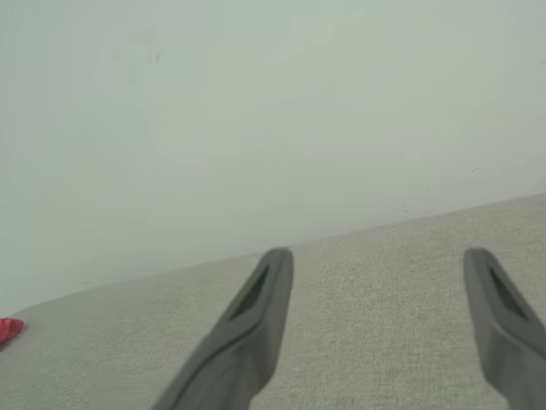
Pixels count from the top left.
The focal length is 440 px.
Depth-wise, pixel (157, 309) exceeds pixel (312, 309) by 5.3 in.
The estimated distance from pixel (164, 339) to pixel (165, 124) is 14.9 in.
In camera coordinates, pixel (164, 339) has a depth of 16.8 in.
